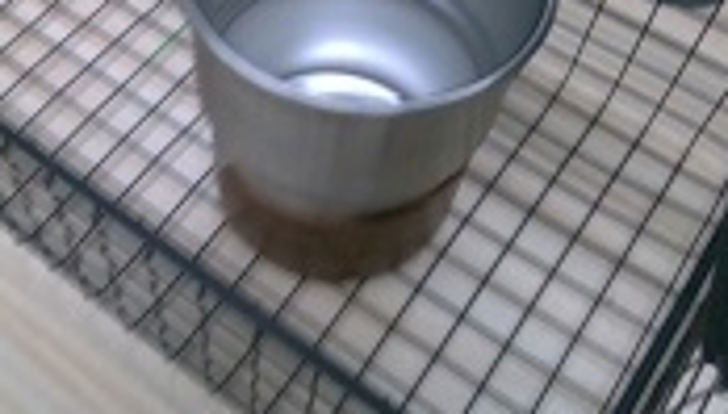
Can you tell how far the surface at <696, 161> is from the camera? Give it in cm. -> 27.8 centimetres
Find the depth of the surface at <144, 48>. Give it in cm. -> 27.4 centimetres
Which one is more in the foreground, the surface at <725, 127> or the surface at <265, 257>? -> The surface at <265, 257>
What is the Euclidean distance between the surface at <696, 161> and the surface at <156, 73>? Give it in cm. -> 15.9 centimetres
